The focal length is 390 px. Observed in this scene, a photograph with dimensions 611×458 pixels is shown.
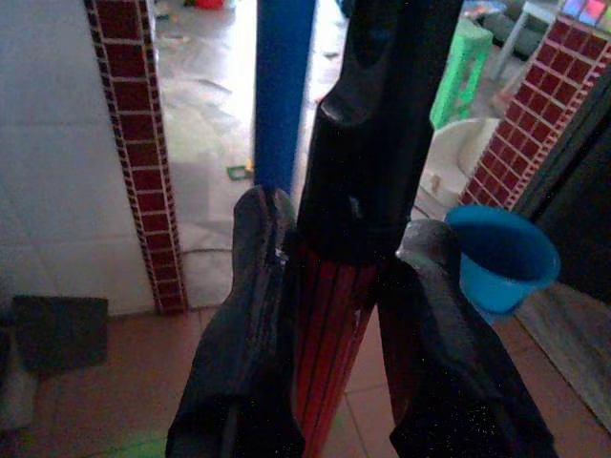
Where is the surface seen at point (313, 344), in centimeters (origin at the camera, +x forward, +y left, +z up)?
(9.5, -0.1, -2.9)

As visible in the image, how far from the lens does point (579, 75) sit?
33.56 inches

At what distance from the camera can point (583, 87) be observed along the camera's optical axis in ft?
2.79

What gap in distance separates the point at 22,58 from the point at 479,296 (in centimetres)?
92.5

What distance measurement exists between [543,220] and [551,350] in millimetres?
353

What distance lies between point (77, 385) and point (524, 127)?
1.18 metres

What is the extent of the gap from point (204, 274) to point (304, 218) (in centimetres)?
97.1

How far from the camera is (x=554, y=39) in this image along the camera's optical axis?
0.90 meters

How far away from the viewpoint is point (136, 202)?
68.2 cm

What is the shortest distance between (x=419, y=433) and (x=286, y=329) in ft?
0.09

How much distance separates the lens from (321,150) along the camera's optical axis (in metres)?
0.07

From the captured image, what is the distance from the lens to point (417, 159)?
67mm

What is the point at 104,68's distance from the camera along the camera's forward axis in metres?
0.53

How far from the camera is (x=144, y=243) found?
2.466 ft

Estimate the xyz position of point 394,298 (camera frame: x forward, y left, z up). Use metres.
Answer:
(0.079, -0.017, -0.015)

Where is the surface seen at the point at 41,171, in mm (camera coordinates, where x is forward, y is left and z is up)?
(608, 418, 84)

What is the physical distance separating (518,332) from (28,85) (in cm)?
114.9

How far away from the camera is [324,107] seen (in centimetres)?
6.8

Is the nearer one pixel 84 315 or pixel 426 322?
pixel 426 322

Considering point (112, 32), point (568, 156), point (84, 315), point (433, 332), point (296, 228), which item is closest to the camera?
point (433, 332)

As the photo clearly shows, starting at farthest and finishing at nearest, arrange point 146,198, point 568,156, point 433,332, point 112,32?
point 568,156 → point 146,198 → point 112,32 → point 433,332

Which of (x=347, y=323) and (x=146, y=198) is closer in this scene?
(x=347, y=323)

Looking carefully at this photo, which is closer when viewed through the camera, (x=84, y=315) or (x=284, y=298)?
(x=284, y=298)
